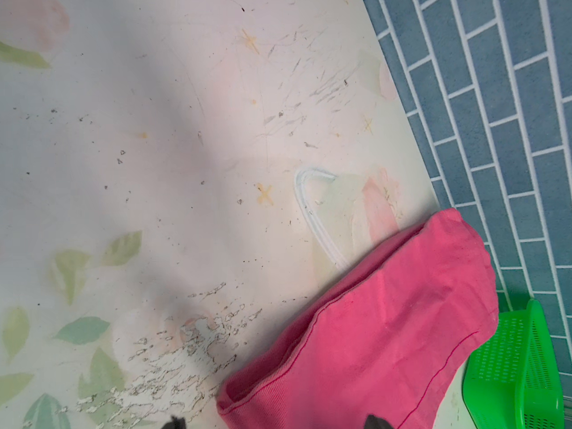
1. Tell me whether the jaws would still fall short of the pants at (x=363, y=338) once pushed 40 centimetres along their axis. (Y/N)
N
2. which way to nudge the arm for the pants, left or right
right
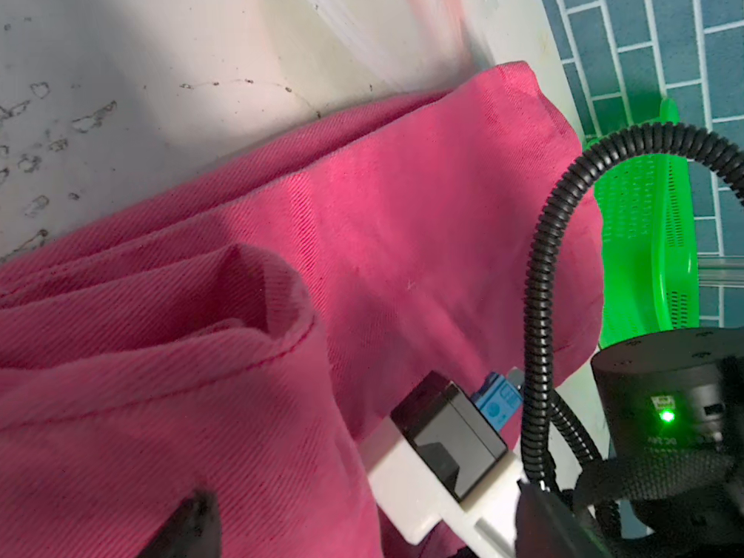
3. Tell me whether the jaws would still fall short of the loose roll at (x=134, y=312) once pushed 2.1 centimetres along their axis. (Y/N)
Y
4. which way to nudge the arm for the loose roll at (x=134, y=312), left or right
left
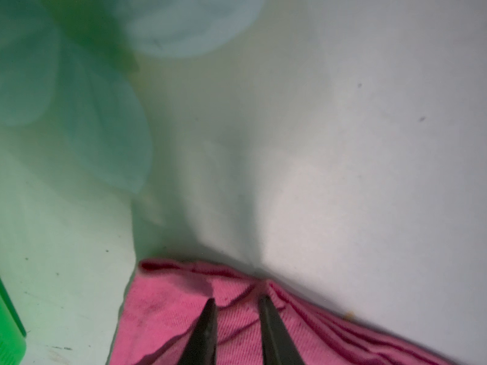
5. which way to nudge the arm for the hem at (x=166, y=316), left or right
left
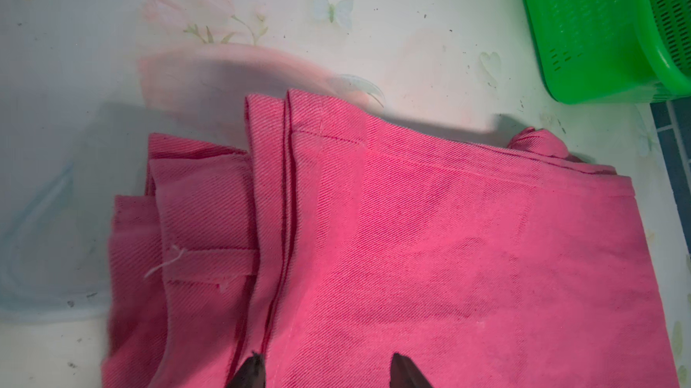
6. which way to nudge the arm for the pants at (x=406, y=244), left or right
right
